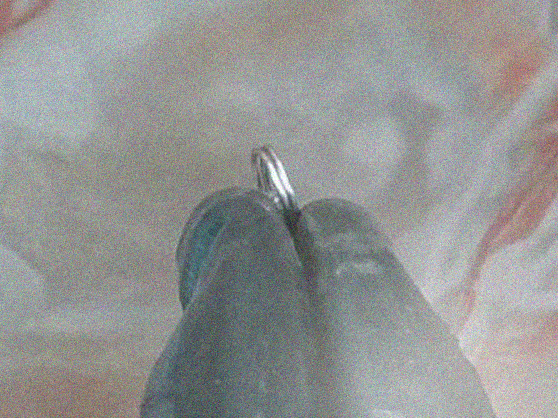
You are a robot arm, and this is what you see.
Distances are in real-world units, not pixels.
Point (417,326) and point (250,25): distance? A string stretched from point (417,326) to point (250,25) would measure 146 millimetres.
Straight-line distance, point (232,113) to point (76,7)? From point (232,113) to point (76,7) it is 56 millimetres.
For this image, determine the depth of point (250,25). Point (250,25) appears at a camera distance of 191 millimetres.
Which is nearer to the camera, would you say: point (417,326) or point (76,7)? The nearer to the camera, of point (417,326) and point (76,7), is point (417,326).
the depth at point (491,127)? In this image, the depth of point (491,127) is roughly 245 millimetres.
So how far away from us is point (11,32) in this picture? Judging by eye, point (11,32) is 167 millimetres from the camera.
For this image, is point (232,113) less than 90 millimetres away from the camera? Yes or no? No.
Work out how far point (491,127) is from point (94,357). The distance of point (491,127) from point (94,357) is about 174 millimetres.
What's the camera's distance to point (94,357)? Point (94,357) sits 226 millimetres from the camera.
